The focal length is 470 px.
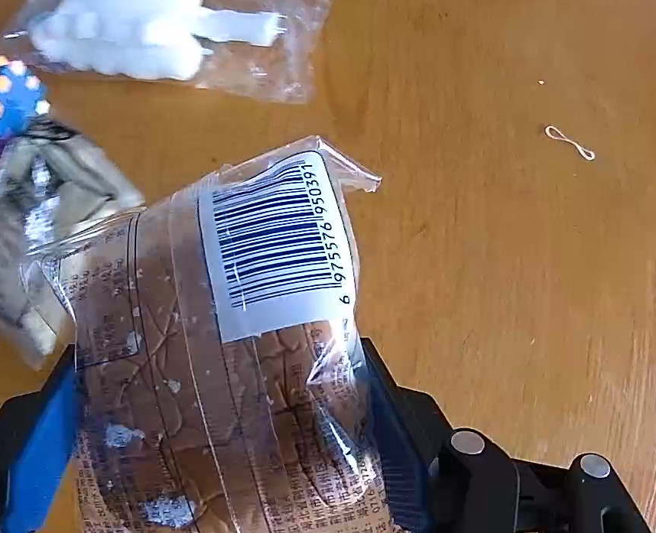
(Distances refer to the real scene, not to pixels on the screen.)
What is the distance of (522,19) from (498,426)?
0.616 feet

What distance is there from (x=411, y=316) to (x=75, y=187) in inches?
5.24

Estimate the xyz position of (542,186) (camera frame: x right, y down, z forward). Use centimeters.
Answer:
(9.2, -3.1, 18.2)

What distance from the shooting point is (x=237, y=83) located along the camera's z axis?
192mm

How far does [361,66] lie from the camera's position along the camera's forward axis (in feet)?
0.636

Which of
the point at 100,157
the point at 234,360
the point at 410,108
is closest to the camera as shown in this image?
the point at 234,360

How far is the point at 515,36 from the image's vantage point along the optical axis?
199 mm

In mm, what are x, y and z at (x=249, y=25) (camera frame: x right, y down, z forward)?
(-29, -101, 177)

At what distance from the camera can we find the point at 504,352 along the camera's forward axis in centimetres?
16.8

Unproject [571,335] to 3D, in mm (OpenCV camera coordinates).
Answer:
(99, 28, 169)

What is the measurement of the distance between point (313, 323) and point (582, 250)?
0.139 meters

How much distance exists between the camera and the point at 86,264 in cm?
10.2

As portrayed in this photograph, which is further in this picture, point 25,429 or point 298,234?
point 298,234

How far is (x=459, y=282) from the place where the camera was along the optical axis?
6.84 inches

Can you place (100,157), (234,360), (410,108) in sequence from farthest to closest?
(410,108), (100,157), (234,360)

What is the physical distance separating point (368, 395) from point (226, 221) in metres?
0.049

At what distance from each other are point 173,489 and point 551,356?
0.144 m

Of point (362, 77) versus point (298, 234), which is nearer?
point (298, 234)

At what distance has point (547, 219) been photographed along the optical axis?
0.179 m

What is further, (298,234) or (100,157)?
(100,157)

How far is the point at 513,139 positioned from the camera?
187 mm

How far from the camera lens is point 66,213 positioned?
152 millimetres

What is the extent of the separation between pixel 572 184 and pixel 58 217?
0.687ft
